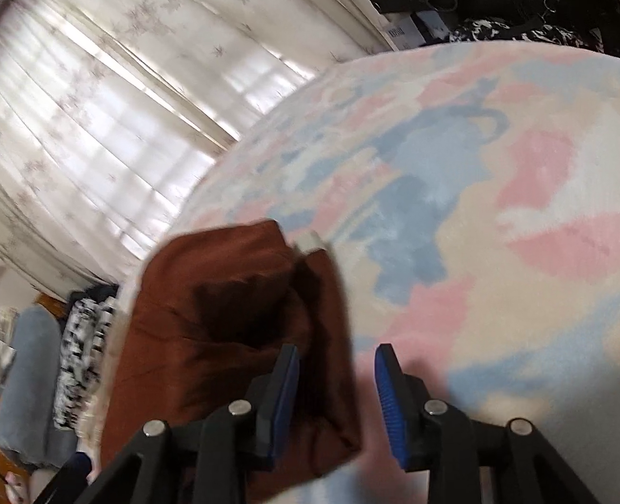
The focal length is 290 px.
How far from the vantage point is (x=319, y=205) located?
31.6 centimetres

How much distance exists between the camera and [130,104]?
1024 millimetres

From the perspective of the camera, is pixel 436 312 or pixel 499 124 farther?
pixel 499 124

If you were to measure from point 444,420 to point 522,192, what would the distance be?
14.3cm

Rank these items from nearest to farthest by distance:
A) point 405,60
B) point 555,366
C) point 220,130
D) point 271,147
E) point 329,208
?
point 555,366 < point 329,208 < point 405,60 < point 271,147 < point 220,130

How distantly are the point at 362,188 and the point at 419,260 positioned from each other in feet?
0.41

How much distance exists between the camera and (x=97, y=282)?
4.433ft

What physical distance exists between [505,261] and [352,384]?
0.10m

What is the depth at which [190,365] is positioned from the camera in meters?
0.12

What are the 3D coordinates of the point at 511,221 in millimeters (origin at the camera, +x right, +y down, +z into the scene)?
(110, -19, 134)

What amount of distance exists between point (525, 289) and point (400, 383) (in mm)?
79

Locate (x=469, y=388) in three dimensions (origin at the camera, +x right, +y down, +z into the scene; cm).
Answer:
(6.7, 5.7, 10.1)

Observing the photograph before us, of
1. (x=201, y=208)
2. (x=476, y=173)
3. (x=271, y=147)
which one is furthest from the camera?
(x=201, y=208)

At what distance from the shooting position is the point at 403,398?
0.07 metres

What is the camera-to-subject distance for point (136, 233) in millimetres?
1387

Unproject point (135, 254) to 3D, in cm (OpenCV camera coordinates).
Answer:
(-101.0, -0.6, 146.7)

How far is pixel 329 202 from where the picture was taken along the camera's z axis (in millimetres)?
302

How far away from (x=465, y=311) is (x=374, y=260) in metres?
0.08

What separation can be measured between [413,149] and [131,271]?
5.269 ft

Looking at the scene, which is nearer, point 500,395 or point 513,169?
point 500,395

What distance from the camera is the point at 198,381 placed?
0.12m

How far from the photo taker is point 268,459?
0.06 m

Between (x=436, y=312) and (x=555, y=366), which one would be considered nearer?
(x=555, y=366)
